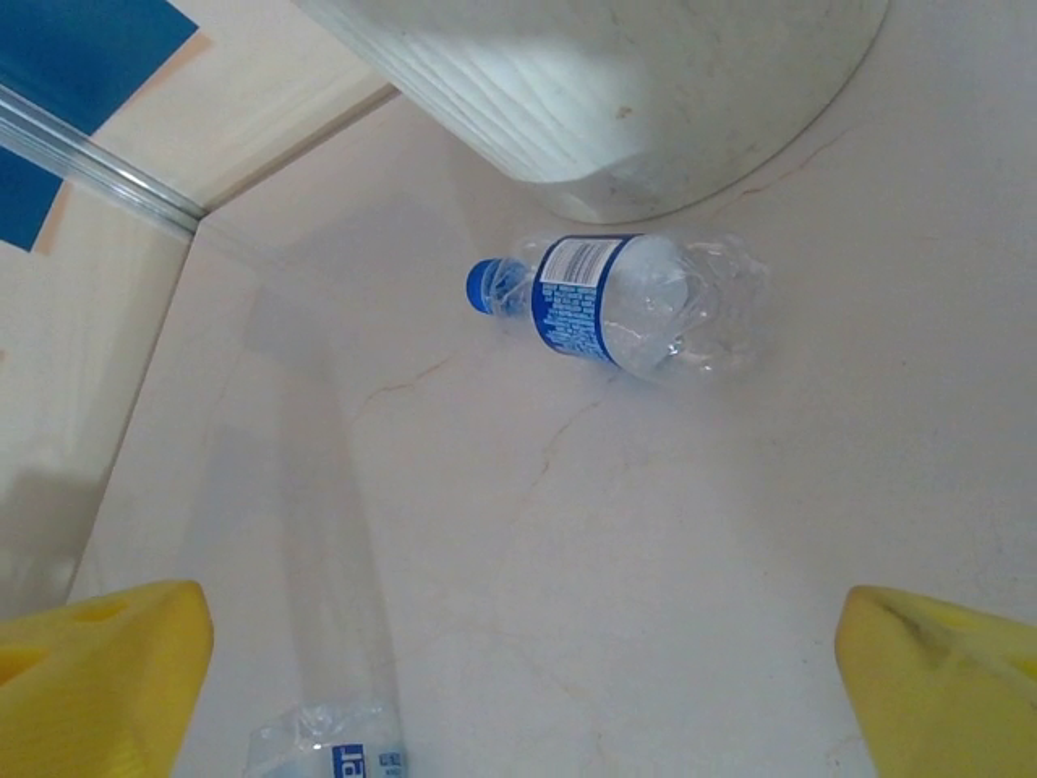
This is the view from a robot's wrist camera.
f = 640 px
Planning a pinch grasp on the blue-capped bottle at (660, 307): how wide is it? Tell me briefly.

The blue-capped bottle at (660, 307): about 53 mm.

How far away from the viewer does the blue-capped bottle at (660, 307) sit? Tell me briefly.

Depth: 235 mm.

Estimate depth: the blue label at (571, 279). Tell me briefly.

I'd estimate 262 mm.

